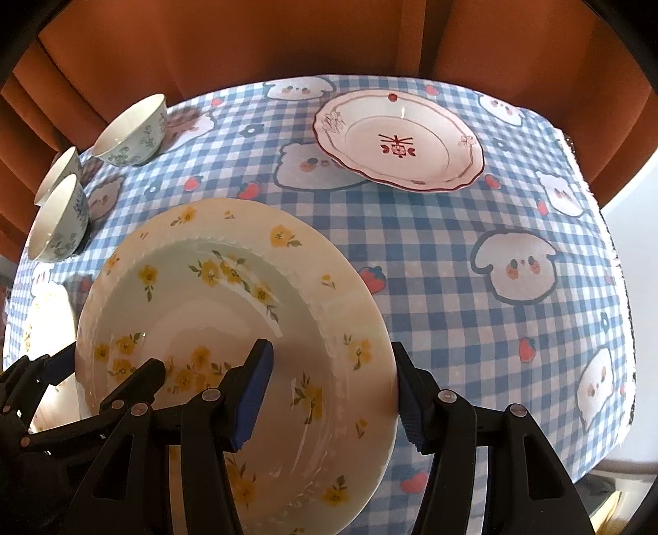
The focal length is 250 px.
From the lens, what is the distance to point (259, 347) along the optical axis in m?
0.11

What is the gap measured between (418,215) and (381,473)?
0.660ft

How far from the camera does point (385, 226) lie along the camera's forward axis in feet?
0.69

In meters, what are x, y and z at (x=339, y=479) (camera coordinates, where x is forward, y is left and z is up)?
(0.079, -0.005, -0.080)

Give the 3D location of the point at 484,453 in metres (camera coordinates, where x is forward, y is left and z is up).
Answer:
(0.140, -0.127, -0.138)

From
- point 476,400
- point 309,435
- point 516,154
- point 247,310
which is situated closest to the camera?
point 309,435

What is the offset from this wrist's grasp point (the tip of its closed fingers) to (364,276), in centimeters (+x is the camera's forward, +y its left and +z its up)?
(6.5, -2.7, 4.1)

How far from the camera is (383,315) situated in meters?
0.18

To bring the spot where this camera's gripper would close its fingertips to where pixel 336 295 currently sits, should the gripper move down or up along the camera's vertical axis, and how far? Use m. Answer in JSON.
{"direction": "up", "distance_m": 0.031}

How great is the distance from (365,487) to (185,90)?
0.54 metres

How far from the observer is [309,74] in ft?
0.99

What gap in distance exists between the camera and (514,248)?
0.20 m

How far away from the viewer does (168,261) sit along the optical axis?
5.08 inches

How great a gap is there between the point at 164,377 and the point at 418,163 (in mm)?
283

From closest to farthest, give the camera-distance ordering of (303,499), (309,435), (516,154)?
(303,499) < (309,435) < (516,154)

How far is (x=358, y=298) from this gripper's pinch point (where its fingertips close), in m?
0.04

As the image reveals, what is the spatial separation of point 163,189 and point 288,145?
157 millimetres

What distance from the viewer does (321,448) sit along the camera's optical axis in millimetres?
91

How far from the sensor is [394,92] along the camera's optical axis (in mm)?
242

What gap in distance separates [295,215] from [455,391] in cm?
19.6

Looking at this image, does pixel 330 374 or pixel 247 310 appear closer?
pixel 330 374

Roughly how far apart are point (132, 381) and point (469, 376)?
222 millimetres

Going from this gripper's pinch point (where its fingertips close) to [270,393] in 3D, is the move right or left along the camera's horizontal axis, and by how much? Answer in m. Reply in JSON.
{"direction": "left", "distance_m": 0.030}

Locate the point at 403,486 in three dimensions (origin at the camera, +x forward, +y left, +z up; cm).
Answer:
(13.7, -5.7, -15.2)

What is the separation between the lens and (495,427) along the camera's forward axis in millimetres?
60

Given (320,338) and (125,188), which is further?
(125,188)

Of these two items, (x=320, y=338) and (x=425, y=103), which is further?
(x=425, y=103)
